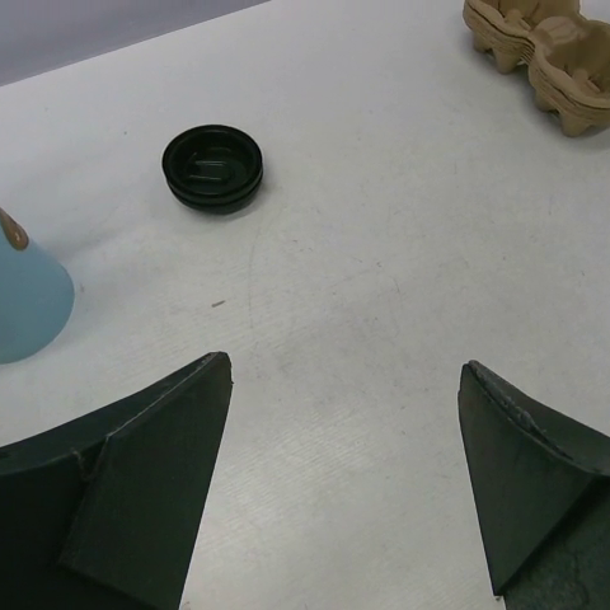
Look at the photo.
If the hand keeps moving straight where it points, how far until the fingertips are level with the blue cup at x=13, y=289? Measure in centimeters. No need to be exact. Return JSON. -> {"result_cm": 16}
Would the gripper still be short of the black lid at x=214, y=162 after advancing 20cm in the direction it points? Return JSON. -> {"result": true}
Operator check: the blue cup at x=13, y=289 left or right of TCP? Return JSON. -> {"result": "left"}
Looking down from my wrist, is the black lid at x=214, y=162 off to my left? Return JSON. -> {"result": true}
